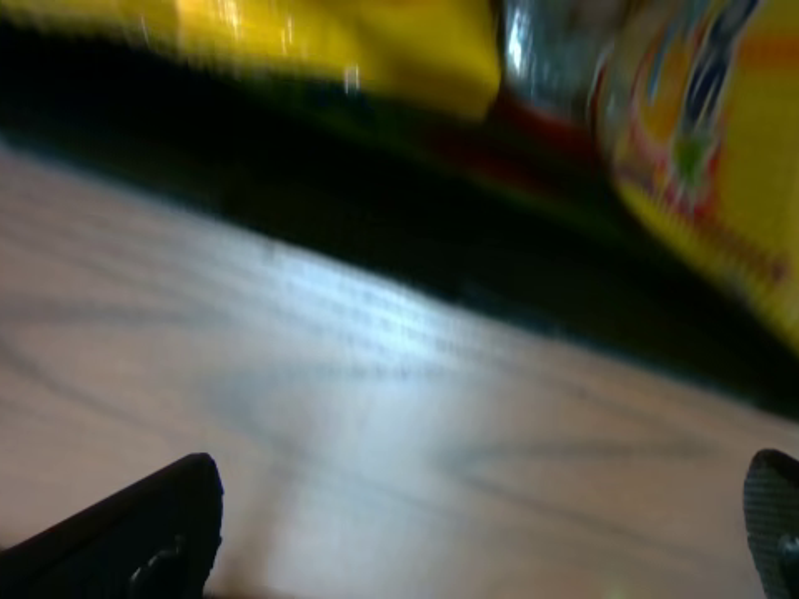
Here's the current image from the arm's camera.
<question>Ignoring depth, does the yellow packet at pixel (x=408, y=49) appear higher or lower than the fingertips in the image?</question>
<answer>Higher.</answer>
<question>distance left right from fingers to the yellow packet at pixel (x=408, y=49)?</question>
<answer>Left 1.2cm.</answer>
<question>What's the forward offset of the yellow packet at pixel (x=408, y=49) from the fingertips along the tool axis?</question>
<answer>3.5cm.</answer>
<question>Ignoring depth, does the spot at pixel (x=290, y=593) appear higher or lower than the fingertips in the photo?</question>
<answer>Lower.</answer>
